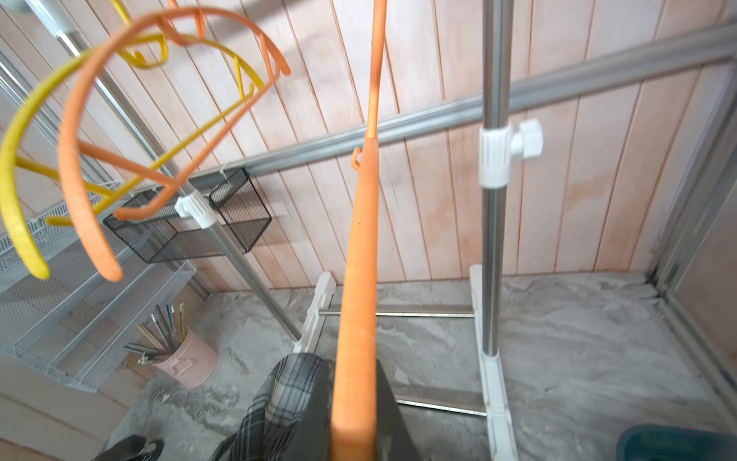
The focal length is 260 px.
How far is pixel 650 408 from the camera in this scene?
356mm

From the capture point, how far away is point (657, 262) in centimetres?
45.8

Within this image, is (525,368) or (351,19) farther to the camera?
(525,368)

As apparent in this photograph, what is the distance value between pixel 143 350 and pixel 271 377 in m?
0.425

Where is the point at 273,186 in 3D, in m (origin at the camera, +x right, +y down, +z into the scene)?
(-0.191, -0.092, 0.615)

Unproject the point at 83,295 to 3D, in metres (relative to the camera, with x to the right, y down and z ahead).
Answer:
(-0.618, 0.146, 0.589)

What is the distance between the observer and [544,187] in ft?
1.458

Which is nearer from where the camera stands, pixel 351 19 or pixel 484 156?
pixel 484 156

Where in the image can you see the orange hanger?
(359, 246)

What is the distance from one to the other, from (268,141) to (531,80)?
47.5cm

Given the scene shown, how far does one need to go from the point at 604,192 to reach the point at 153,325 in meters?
0.986

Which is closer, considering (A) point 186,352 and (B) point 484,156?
(B) point 484,156

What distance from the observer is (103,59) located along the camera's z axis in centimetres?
15.3

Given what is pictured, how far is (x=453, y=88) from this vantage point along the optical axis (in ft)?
1.318

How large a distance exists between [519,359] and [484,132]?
15.95 inches

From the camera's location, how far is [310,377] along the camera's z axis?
0.402 meters

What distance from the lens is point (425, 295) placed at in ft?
2.011

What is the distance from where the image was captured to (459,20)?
1.158ft
